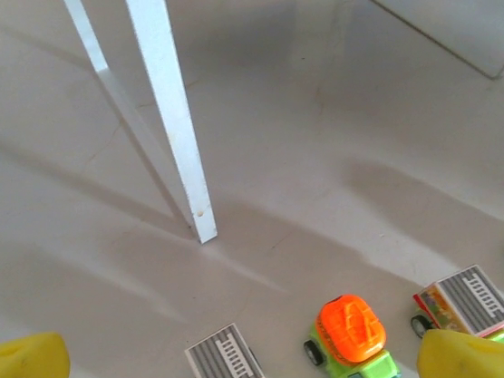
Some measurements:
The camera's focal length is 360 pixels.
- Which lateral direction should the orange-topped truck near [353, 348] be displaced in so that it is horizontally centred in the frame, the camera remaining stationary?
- Left
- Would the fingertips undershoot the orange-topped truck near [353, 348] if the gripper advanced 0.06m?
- No
